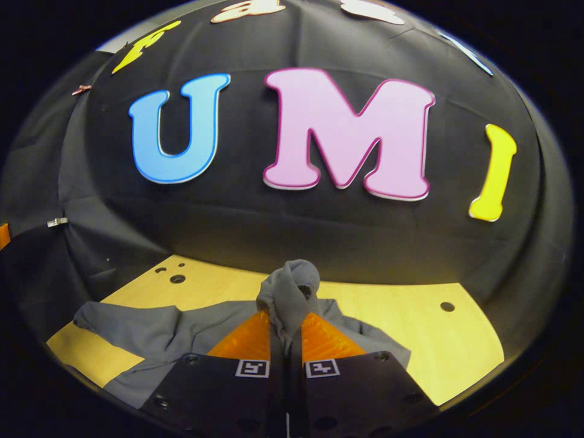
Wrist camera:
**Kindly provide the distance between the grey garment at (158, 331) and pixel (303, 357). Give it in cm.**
42.1 cm or so.

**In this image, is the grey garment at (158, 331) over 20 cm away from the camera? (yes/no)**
yes

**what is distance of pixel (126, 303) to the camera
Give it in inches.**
Around 13.7 in.

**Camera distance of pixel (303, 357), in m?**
The camera is 0.070 m from pixel (303, 357).

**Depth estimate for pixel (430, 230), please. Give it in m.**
Roughly 0.412 m.

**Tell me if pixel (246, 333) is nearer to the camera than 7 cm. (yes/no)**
no

